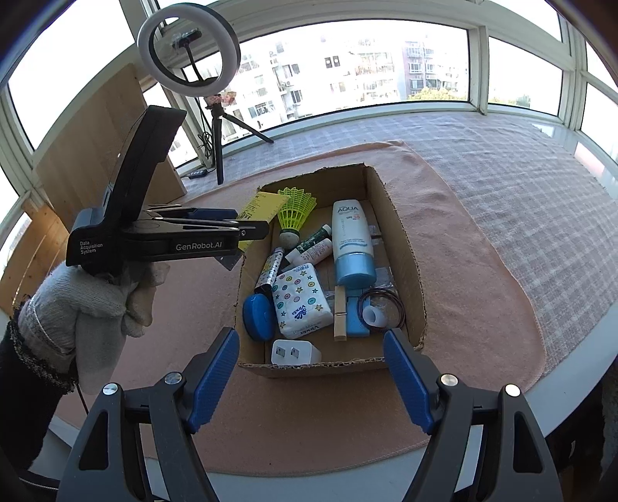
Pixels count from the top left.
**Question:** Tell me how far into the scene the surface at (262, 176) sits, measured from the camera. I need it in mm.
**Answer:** 478 mm

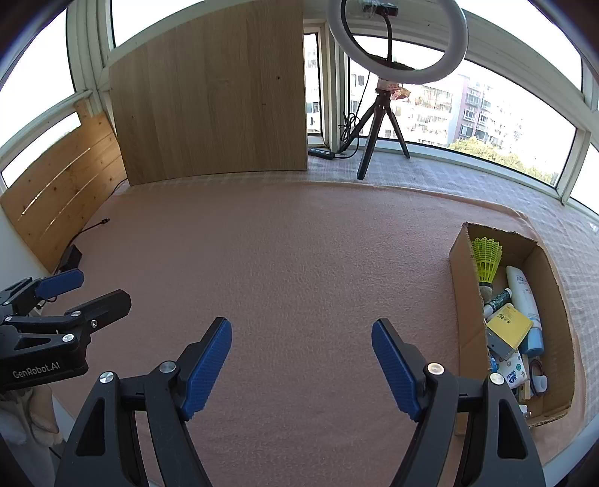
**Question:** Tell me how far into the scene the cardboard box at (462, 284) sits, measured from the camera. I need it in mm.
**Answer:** 232 mm

